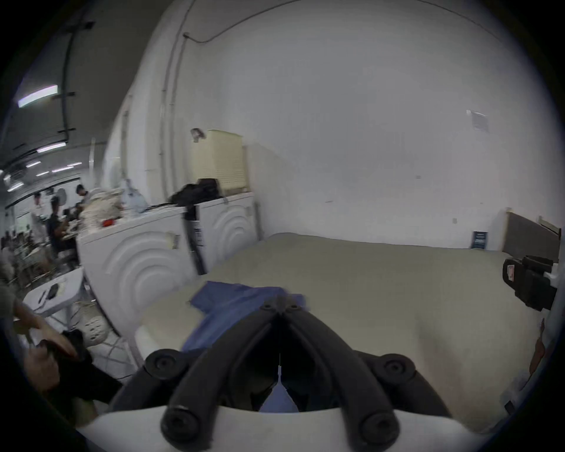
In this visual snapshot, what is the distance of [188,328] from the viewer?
1.361ft

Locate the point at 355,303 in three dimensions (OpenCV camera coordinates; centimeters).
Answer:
(24.6, 26.1, 49.8)

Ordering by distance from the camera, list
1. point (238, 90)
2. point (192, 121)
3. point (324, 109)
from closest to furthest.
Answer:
1. point (324, 109)
2. point (238, 90)
3. point (192, 121)

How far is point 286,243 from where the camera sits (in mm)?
1120

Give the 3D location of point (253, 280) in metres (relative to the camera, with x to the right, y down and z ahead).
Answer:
(-0.129, 0.234, 0.691)

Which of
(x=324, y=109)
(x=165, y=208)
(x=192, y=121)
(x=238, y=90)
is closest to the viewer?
(x=165, y=208)

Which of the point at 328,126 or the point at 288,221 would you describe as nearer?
the point at 328,126

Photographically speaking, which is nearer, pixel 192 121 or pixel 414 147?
pixel 414 147

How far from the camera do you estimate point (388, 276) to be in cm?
62.1

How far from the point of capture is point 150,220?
0.577 meters

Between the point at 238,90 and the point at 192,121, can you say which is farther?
the point at 192,121

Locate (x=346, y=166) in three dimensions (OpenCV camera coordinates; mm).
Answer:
(437, -414, 1049)

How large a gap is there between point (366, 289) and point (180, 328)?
0.679 metres

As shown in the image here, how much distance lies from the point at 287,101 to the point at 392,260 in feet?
4.362

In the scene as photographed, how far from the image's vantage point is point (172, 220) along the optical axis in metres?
0.684

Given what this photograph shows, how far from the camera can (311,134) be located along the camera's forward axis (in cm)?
108.5

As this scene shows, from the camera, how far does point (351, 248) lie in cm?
97.7

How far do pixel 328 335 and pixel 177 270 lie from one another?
0.861m

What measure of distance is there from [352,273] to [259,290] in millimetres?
408

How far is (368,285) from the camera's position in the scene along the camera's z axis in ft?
1.910

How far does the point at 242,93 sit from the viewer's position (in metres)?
1.203

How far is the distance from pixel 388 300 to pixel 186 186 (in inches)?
48.23

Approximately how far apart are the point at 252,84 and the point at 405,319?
6.160 ft
